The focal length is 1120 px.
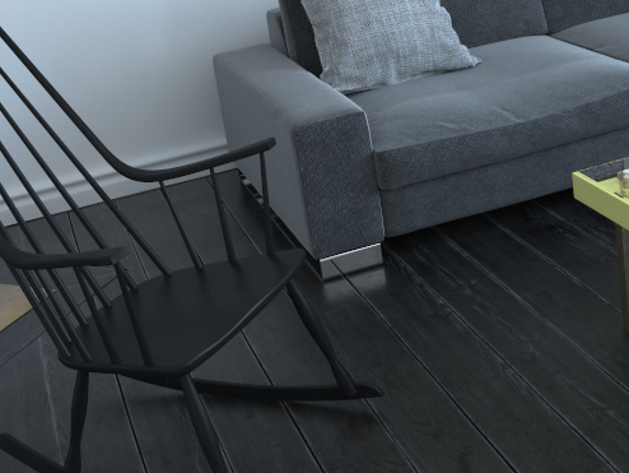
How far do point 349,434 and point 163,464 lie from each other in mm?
415

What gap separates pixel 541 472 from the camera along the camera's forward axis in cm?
232

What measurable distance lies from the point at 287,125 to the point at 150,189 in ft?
3.95

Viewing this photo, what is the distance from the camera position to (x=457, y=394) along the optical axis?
8.60 ft

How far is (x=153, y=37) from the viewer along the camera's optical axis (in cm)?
401

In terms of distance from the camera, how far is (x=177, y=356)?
85.4 inches

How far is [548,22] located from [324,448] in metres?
2.09

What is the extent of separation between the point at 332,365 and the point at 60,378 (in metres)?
0.81

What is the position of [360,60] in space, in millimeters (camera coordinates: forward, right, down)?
(3517, 148, -557)

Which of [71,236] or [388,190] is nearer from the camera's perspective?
[388,190]

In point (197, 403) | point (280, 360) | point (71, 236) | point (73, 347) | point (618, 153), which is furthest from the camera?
point (71, 236)

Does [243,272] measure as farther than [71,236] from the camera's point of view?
No

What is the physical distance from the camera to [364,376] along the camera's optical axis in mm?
2754

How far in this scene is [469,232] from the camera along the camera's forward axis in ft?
11.2

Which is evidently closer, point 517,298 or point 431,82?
point 517,298

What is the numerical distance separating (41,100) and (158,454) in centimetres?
179

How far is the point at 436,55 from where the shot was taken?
3581 mm

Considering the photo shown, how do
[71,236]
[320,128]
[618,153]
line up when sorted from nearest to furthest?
[320,128] → [618,153] → [71,236]

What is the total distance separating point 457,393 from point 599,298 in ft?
1.76

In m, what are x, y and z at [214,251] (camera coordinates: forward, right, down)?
(3.58, -0.32, 0.05)

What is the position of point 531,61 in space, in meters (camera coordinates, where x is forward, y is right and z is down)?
(3.60, 0.71, -0.57)

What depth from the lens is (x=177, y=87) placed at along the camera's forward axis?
4101 millimetres

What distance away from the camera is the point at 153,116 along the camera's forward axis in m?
4.11
